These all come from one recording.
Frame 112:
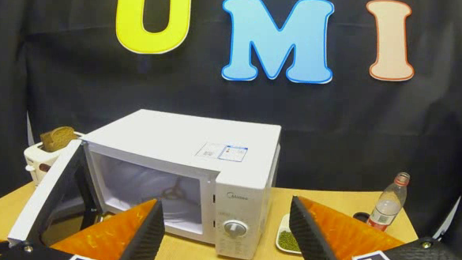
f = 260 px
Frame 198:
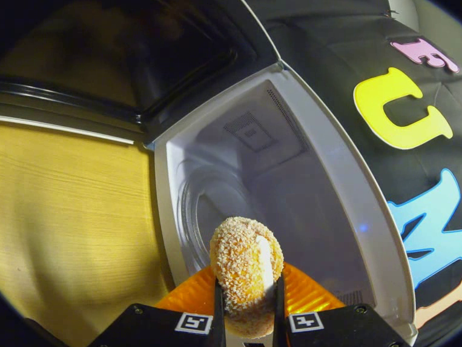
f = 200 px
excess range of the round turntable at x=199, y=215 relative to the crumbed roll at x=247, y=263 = 14.3 cm
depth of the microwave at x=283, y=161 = 41.1 cm
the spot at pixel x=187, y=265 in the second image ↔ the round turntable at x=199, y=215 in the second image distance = 7.8 cm
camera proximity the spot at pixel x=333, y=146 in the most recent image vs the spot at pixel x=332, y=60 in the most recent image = The spot at pixel x=333, y=146 in the most recent image
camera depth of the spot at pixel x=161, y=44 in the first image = 73.4 cm
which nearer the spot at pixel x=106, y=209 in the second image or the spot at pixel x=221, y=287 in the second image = The spot at pixel x=221, y=287 in the second image
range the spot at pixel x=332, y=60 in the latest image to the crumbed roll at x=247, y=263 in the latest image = 72.5 cm
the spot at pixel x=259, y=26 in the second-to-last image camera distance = 68.1 cm
